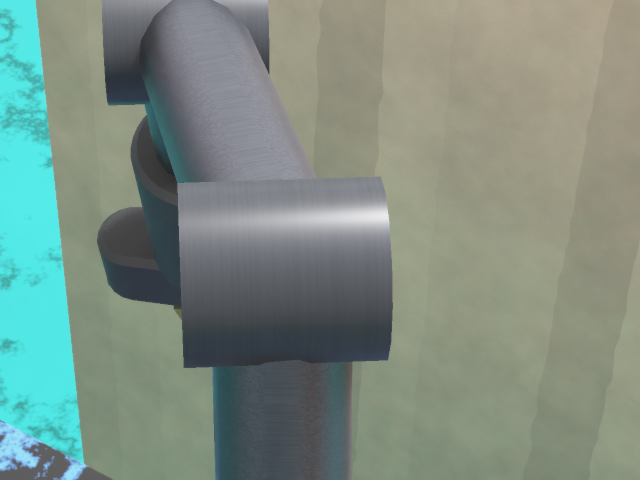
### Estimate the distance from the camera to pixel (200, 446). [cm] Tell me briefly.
Somewhere near 144.6 cm.

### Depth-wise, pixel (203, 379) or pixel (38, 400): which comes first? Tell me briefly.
pixel (203, 379)

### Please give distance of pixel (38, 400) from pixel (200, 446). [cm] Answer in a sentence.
It's about 55.3 cm.

